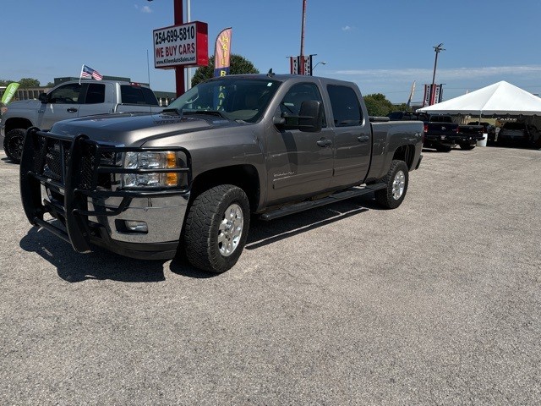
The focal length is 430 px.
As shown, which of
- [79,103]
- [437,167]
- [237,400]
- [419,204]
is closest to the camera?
[237,400]

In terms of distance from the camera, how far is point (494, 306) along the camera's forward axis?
360 centimetres

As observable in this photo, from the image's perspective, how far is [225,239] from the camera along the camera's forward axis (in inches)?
155

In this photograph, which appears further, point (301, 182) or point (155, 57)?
point (155, 57)

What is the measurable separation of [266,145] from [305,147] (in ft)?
2.13

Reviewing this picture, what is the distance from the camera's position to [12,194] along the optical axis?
6.64 metres

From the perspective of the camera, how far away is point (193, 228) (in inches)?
143

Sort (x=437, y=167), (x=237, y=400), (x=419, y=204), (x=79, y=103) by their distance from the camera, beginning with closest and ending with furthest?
(x=237, y=400) < (x=419, y=204) < (x=79, y=103) < (x=437, y=167)

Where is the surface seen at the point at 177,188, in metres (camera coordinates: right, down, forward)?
(-0.73, -0.12, 3.35)

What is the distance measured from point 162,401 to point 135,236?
139cm

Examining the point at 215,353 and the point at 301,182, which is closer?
the point at 215,353

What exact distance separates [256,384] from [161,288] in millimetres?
1454

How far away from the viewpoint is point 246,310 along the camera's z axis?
3.29 meters

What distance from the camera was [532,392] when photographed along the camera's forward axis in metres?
2.48

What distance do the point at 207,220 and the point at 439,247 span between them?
9.83 ft

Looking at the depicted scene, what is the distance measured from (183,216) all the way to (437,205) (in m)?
5.42

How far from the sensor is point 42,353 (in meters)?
2.62

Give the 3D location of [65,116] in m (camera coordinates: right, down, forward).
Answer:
(-4.50, -1.90, 9.34)

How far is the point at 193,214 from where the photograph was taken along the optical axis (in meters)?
3.64

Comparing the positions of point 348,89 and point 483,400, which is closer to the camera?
point 483,400

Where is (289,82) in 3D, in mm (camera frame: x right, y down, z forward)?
(210, -1331, 4699)

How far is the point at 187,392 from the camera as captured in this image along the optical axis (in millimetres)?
2354

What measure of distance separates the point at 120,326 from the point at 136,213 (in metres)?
0.83
